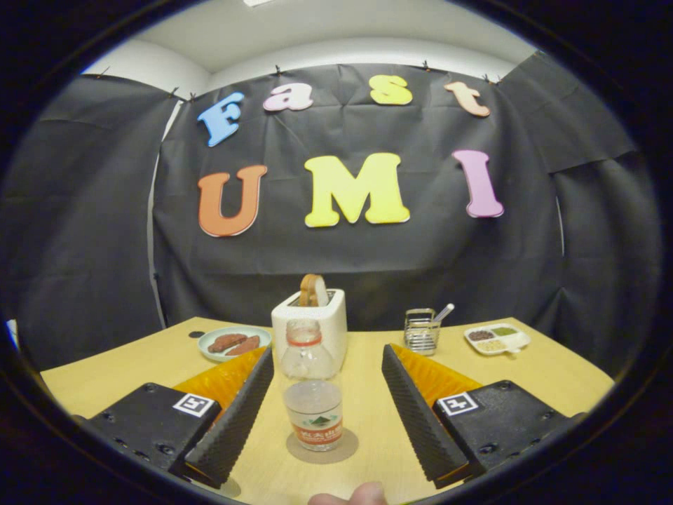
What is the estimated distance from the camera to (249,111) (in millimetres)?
833

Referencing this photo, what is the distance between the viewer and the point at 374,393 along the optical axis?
0.30 metres

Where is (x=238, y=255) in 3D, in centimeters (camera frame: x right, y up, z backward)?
(-34.5, -1.0, -75.7)

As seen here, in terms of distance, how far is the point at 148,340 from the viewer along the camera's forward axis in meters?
0.44

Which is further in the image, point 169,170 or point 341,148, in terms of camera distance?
point 169,170

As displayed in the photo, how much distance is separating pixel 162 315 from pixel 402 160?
1.25 metres

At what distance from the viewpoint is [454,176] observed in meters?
0.66

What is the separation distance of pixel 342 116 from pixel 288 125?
0.721 feet

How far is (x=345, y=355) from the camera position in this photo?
42.4 centimetres

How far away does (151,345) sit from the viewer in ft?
1.35

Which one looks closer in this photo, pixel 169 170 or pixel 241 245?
pixel 241 245

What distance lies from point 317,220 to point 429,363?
652mm

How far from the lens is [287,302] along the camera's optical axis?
18.26 inches

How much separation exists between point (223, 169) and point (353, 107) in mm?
606

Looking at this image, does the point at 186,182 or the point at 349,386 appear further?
the point at 186,182

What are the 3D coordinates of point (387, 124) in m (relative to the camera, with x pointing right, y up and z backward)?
(0.197, 0.556, -0.729)

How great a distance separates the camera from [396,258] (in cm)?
67.2
